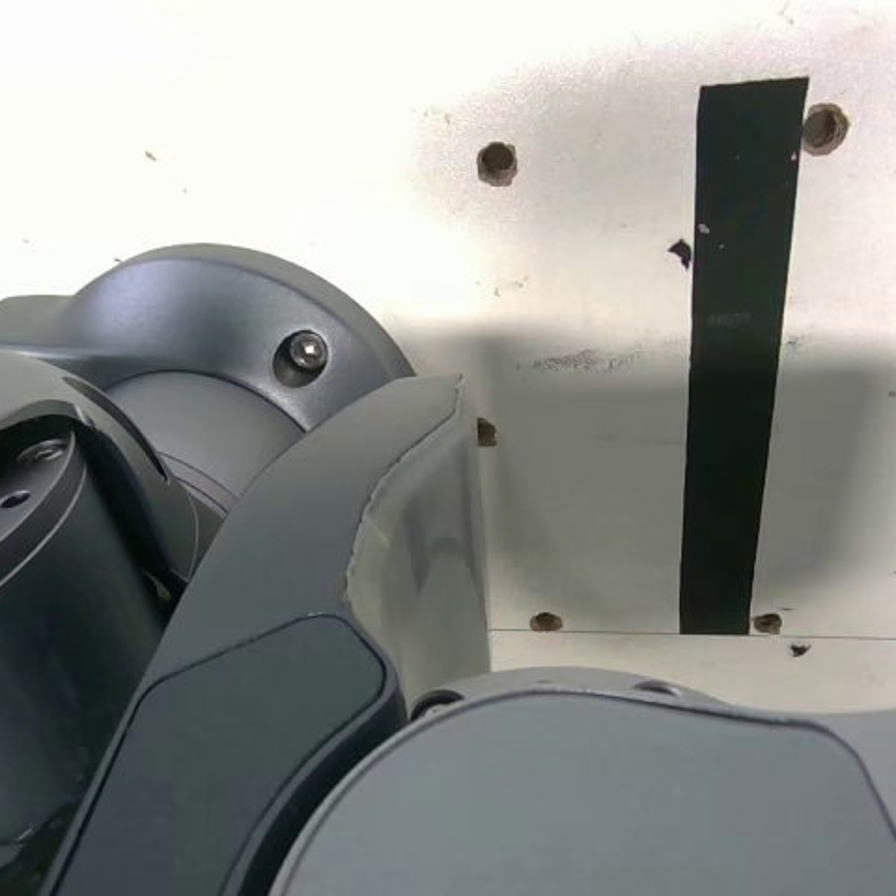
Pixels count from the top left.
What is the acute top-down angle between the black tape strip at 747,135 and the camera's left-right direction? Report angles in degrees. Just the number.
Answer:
82
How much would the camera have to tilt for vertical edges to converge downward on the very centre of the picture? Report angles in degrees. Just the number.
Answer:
35
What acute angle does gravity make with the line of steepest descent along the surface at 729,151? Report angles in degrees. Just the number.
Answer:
90
